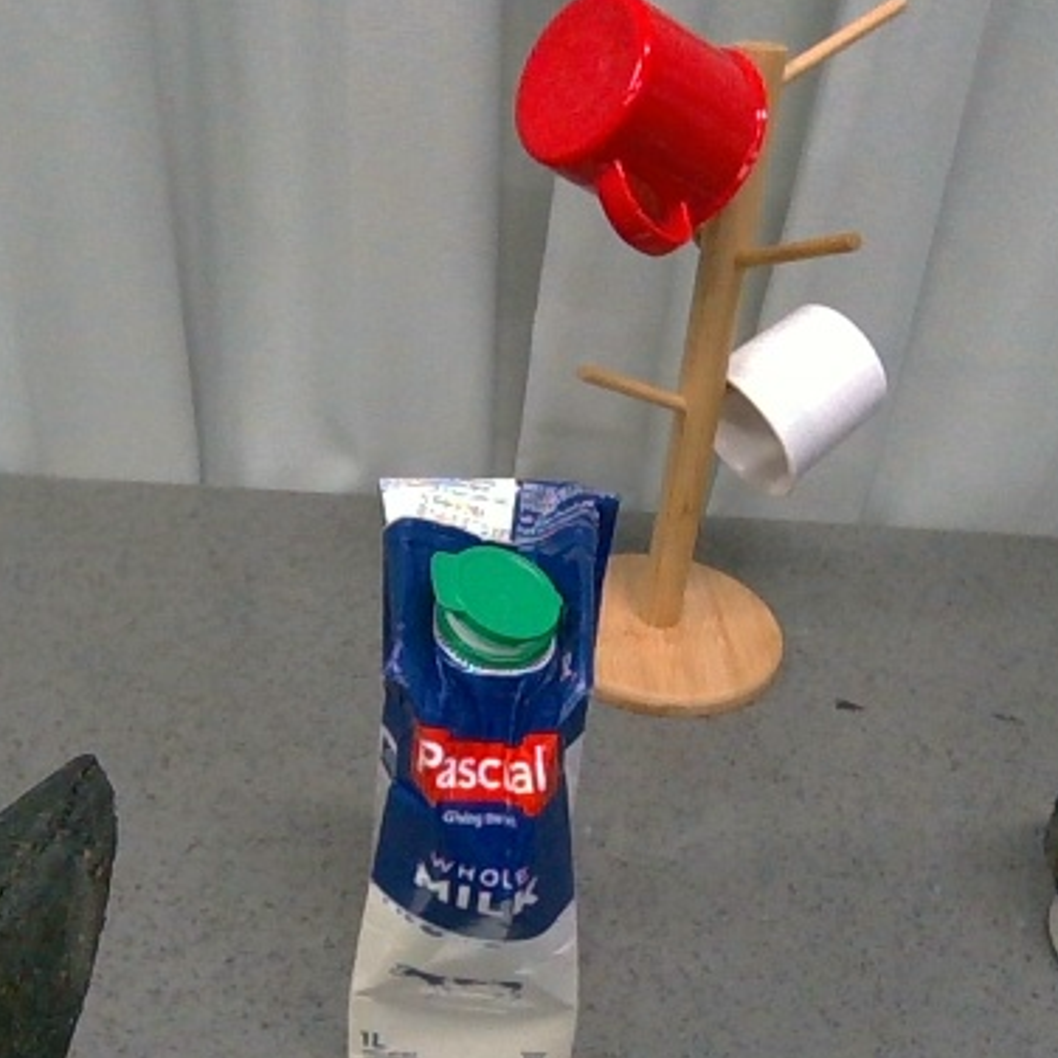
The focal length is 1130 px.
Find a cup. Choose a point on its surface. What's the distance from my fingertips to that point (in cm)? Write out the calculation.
Where the fingertips would meet: pixel (583, 803), depth ~ 10.2 cm
Cup: pixel (642, 113), depth ~ 39.1 cm
Forward = object depth - fingertip depth = 39.1 - 10.2 = 28.9 cm
Right of the fingertips ~ 5.0 cm
Down from the fingertips ~ -18.8 cm
Straight-line distance = sqrt(forward**2 + right**2 + down**2) = sqrt(28.9**2 + 5.0**2 + (-18.8)**2) = 34.8 cm
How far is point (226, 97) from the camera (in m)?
0.60
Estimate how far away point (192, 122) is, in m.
0.61
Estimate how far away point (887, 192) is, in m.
0.59
